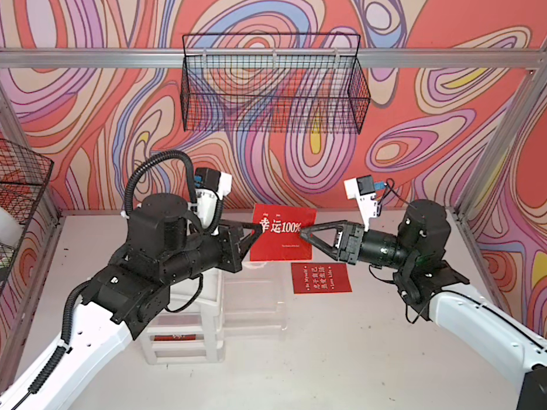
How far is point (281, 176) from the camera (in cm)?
118.8
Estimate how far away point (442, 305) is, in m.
0.601
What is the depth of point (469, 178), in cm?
119.2
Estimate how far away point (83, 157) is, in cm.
112.4
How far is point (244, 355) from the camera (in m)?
0.945
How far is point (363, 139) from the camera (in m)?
1.108
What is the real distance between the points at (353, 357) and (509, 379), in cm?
44.7
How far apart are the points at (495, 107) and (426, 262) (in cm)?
60.7
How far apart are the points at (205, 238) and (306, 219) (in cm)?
23.4
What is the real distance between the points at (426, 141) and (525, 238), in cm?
33.3
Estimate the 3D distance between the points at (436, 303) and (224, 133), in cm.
67.9
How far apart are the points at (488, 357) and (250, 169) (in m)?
0.779
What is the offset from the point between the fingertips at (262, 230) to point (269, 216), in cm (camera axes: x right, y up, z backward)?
1.2, 2.2, -0.7
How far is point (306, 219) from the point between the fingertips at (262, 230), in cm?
11.4
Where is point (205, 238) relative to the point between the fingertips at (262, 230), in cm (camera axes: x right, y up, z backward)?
-8.5, -1.7, 8.3
